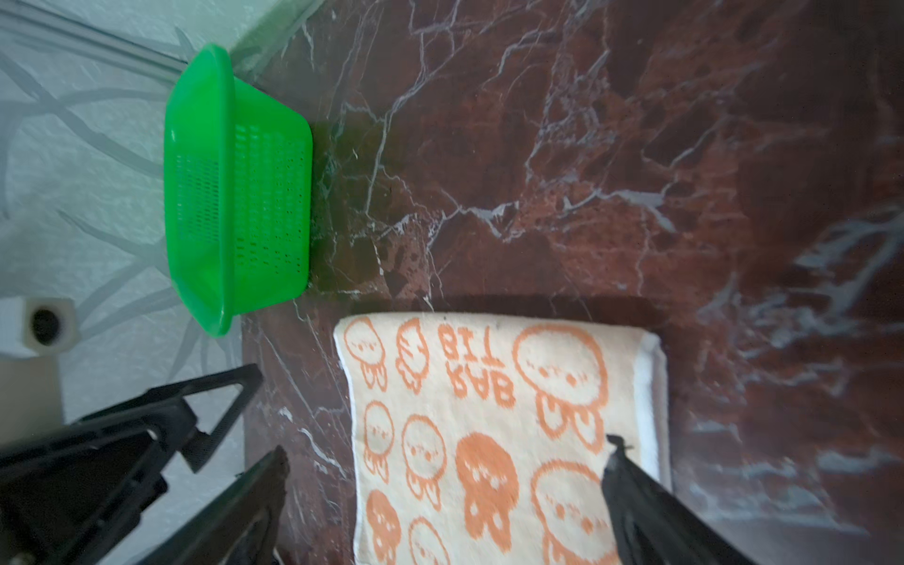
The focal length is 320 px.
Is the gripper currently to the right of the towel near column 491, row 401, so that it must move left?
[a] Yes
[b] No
b
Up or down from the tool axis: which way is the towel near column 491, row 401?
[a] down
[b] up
a
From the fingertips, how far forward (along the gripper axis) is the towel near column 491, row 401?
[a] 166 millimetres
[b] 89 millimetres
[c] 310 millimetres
b
